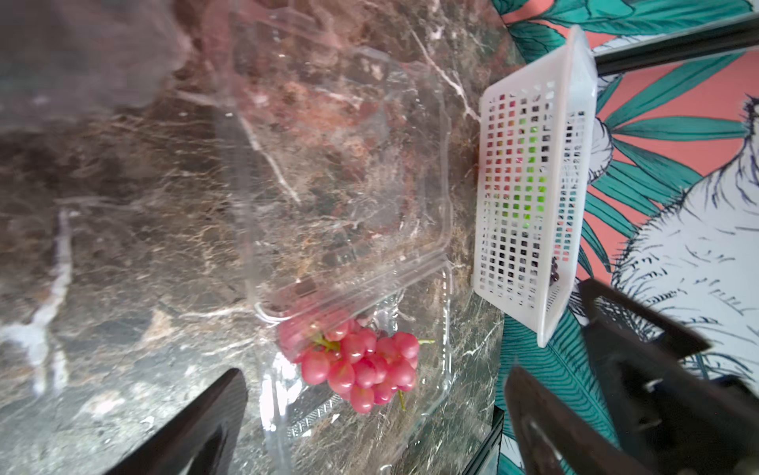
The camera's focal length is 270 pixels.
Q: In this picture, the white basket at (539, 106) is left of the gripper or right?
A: right
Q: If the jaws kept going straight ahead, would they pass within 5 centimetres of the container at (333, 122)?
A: no
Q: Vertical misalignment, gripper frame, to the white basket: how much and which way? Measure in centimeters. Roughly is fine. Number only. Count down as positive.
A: -7
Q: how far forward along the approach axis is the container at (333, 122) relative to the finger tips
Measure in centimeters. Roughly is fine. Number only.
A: 15
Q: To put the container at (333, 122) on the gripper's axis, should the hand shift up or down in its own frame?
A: up
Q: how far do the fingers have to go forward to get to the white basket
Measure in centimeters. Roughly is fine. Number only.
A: 25
